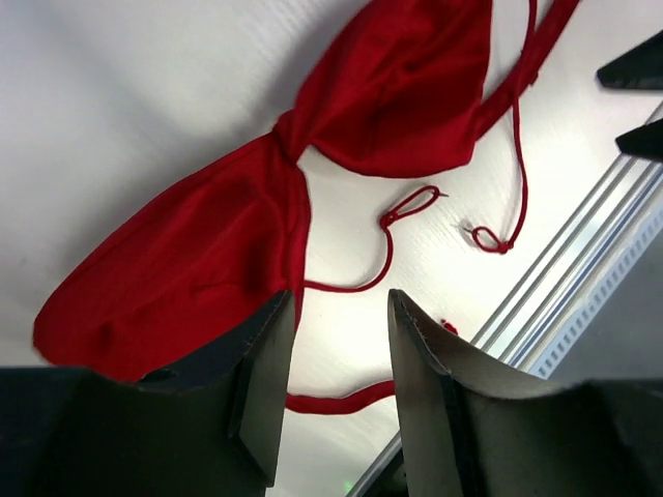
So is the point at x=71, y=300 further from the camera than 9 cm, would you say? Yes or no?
yes
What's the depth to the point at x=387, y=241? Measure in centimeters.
28.8
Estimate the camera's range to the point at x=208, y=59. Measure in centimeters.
20.4
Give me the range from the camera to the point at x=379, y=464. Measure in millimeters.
356
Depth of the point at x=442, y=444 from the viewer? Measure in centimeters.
6.8
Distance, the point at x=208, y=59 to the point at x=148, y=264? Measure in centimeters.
10.7
